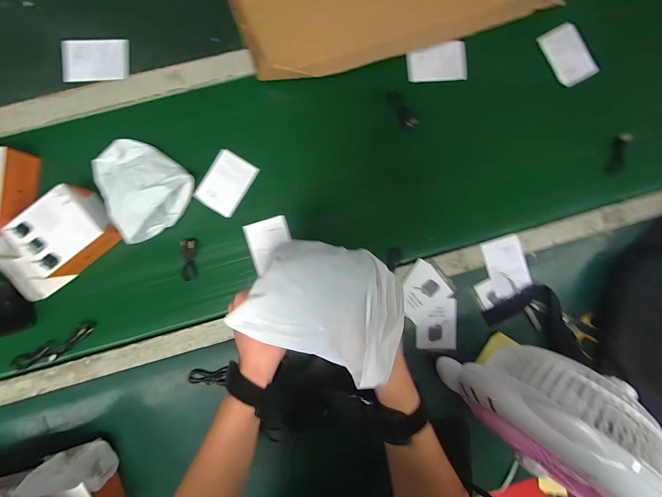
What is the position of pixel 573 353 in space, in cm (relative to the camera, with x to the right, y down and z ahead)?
(43.5, 18.8, 52.3)

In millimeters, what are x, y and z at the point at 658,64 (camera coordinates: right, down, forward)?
(913, -513, 813)

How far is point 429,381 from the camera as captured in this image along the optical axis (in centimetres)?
51.8

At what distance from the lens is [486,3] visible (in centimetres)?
50.1

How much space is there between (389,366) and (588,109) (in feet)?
2.239

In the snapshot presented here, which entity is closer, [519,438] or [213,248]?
[519,438]

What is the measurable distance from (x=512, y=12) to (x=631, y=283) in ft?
1.645

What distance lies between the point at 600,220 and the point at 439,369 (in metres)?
0.411

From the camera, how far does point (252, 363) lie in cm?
30.4

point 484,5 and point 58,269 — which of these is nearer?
point 58,269

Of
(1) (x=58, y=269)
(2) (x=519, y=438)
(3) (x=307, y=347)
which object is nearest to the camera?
(3) (x=307, y=347)

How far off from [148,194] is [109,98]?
221 millimetres

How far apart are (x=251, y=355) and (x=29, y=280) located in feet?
1.480

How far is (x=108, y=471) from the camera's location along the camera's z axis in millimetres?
480

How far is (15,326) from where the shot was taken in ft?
1.527

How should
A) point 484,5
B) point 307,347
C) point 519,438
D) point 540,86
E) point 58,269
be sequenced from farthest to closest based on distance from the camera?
point 540,86, point 484,5, point 58,269, point 519,438, point 307,347

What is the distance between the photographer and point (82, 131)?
20.43 inches

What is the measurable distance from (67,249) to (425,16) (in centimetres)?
71.3

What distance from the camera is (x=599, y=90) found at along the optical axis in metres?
0.615

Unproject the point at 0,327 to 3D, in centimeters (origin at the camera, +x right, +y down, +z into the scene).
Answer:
(-49.7, 11.8, 43.8)

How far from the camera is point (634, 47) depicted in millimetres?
868

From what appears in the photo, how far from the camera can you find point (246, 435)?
29.7cm

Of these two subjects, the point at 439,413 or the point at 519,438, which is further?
the point at 439,413
